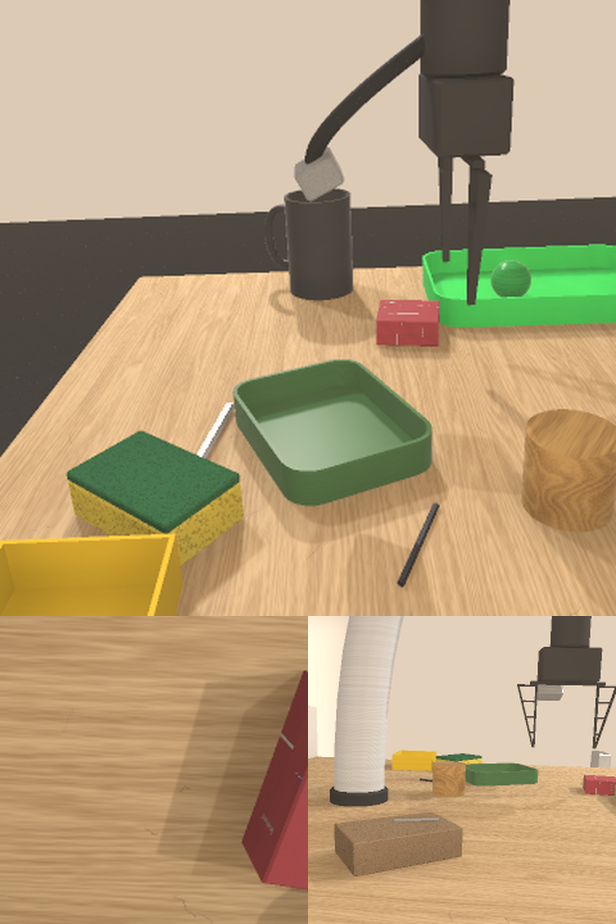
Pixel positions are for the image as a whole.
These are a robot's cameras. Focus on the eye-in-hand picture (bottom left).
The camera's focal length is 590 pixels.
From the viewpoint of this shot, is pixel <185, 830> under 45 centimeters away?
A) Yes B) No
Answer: A
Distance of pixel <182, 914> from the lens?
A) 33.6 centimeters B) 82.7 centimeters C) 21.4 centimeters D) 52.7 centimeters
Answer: C
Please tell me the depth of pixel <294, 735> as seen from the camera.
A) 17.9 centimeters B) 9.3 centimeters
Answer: A
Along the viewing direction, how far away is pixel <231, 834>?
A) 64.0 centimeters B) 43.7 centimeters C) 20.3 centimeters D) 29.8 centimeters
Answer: C
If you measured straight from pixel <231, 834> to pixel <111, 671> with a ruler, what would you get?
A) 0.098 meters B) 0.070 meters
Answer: B
